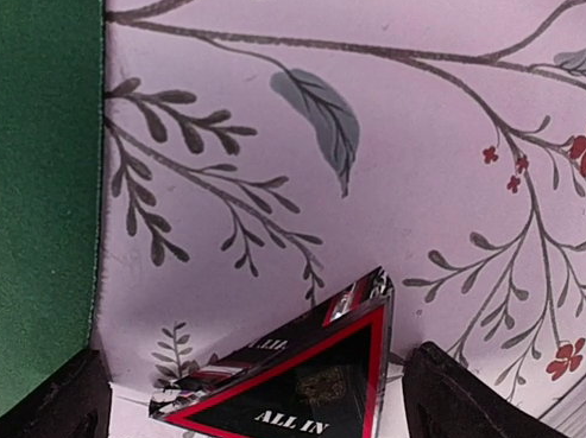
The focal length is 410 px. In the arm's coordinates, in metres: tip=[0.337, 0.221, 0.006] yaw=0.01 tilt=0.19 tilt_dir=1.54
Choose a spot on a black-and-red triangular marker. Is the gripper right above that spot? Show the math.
Black-and-red triangular marker: pixel (309, 387)
Where the gripper would land: (256, 371)
Error right in the image ~ 0.012 m
Error up in the image ~ 0.001 m
Image right, in the arm's axes = (cos(yaw), sin(yaw)) = (cos(0.01), sin(0.01)) = (1.000, 0.010)
Image up, in the arm's axes = (-sin(yaw), cos(yaw)) = (-0.010, 1.000)
Move = error right * image right + error up * image up = 0.012 * (1.000, 0.010) + 0.001 * (-0.010, 1.000) = (0.012, 0.001) m
Target = tip + move = (0.337, 0.221) + (0.012, 0.001) = (0.349, 0.222) m
Length of the move = sqrt(0.012**2 + 0.001**2) = 0.012 m
Lined up (within 0.02 m)? 0.012 < 0.02, so yes
